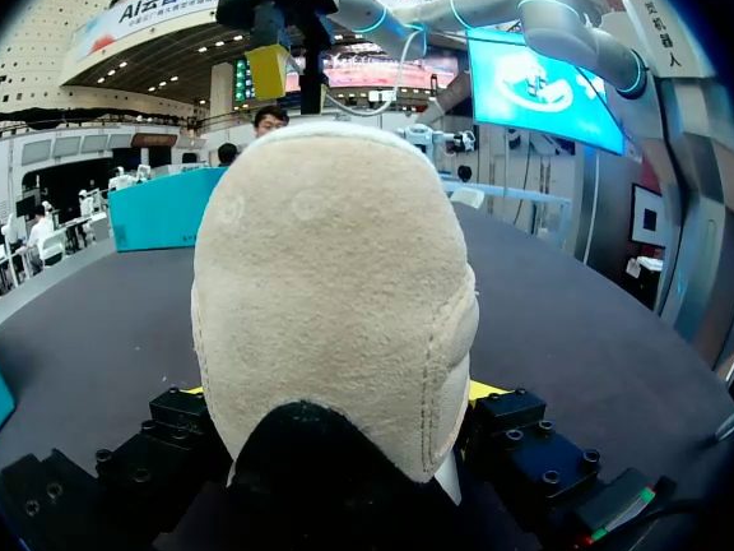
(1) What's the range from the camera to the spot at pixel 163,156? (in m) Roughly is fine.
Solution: approximately 4.94 metres
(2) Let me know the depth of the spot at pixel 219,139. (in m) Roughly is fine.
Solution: approximately 5.45 metres
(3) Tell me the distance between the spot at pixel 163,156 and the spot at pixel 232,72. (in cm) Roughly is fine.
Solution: approximately 276 centimetres
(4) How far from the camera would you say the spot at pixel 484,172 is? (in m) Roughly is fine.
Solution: approximately 4.56 metres
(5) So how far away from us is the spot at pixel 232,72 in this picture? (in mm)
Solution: approximately 4316 millimetres
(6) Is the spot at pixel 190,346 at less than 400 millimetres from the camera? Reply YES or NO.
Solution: YES
